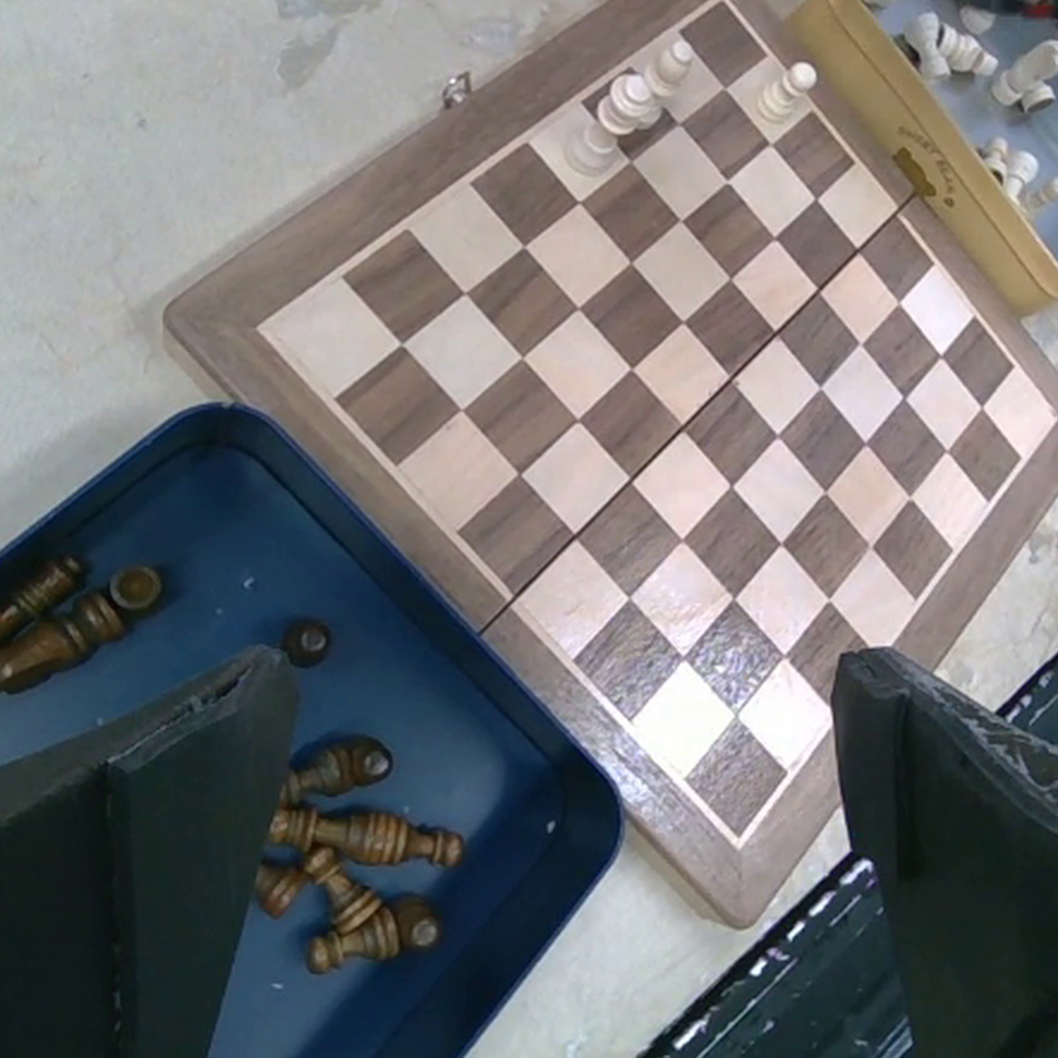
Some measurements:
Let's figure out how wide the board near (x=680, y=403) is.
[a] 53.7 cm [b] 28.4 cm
[b] 28.4 cm
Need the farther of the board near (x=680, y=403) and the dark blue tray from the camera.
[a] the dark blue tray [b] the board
[b] the board
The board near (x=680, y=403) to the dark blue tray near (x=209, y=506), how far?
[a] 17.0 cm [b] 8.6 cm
[a] 17.0 cm
